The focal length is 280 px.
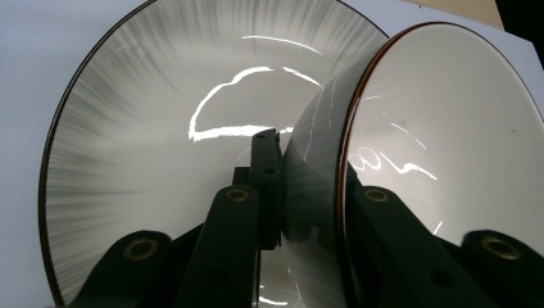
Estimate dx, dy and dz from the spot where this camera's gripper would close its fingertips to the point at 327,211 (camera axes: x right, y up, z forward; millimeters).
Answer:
(3, -12, -45)

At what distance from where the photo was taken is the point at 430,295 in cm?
4.4

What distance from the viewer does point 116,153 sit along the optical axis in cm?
9.6

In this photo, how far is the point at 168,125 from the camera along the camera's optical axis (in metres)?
0.112

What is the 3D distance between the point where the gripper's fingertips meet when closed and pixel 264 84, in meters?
0.048

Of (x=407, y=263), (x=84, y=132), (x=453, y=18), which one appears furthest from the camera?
(x=453, y=18)

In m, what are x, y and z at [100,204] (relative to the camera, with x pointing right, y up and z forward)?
(-0.055, -0.016, 0.088)

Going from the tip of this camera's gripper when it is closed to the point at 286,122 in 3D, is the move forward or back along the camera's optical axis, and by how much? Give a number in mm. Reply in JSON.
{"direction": "forward", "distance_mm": 29}

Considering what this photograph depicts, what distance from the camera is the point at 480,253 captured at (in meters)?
0.055

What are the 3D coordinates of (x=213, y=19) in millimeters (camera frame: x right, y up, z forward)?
(-25, 58, 120)

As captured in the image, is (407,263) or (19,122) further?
(19,122)

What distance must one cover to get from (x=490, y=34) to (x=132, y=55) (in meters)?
0.320

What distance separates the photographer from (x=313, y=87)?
15.1 centimetres

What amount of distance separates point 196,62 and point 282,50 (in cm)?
4.6

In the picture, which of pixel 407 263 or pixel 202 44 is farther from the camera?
pixel 202 44

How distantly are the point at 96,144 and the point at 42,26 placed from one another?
0.212 ft

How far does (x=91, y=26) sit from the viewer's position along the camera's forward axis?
12.0cm

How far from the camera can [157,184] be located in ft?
0.348

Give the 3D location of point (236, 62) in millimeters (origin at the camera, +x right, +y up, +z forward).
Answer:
(-17, 44, 133)

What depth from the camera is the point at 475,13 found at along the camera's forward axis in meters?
0.315

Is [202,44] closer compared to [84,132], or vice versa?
[84,132]

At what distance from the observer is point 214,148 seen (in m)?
0.121

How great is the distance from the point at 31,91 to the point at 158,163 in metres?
0.055

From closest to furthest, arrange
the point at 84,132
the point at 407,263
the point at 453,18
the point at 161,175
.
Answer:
the point at 407,263
the point at 84,132
the point at 161,175
the point at 453,18

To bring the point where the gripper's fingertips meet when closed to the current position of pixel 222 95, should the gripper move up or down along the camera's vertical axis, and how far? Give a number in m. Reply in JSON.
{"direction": "up", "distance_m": 0.029}

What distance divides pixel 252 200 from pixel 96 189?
5.5cm
